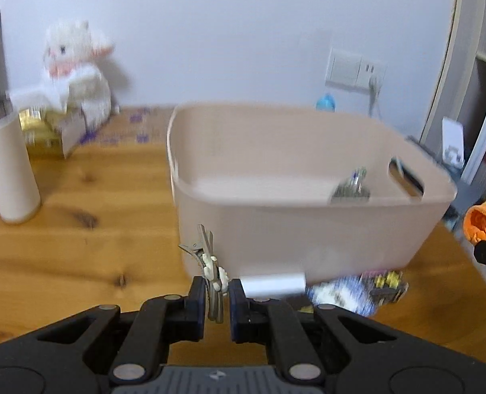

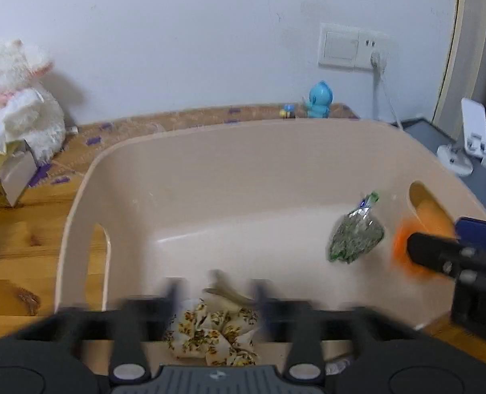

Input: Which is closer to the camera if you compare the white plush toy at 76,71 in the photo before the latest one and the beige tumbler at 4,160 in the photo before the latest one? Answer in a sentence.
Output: Between the white plush toy at 76,71 in the photo before the latest one and the beige tumbler at 4,160 in the photo before the latest one, the one closer to the camera is the beige tumbler.
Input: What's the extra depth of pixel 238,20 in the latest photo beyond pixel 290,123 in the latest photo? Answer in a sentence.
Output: The range offset of pixel 238,20 in the latest photo beyond pixel 290,123 in the latest photo is 0.207 m.
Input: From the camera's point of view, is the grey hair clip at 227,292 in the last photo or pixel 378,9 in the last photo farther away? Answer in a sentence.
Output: Of pixel 378,9 in the last photo and the grey hair clip at 227,292 in the last photo, the more remote from the camera is pixel 378,9 in the last photo.
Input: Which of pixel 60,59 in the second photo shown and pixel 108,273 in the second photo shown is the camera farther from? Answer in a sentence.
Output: For pixel 60,59 in the second photo shown versus pixel 108,273 in the second photo shown, the deeper object is pixel 60,59 in the second photo shown.
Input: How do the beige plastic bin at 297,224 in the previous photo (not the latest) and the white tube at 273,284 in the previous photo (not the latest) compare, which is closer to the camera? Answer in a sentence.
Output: Between the white tube at 273,284 in the previous photo (not the latest) and the beige plastic bin at 297,224 in the previous photo (not the latest), the nearer to the camera turns out to be the beige plastic bin.
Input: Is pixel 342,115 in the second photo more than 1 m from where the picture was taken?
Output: no
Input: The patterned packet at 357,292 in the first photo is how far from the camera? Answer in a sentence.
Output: The camera sees the patterned packet at 357,292 in the first photo at a depth of 0.262 m.
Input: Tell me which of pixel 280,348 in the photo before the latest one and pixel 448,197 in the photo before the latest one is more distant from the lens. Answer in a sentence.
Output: Between pixel 280,348 in the photo before the latest one and pixel 448,197 in the photo before the latest one, the more distant from the lens is pixel 448,197 in the photo before the latest one.
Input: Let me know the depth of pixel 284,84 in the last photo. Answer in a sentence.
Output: From where the picture was taken, pixel 284,84 in the last photo is about 0.576 m away.
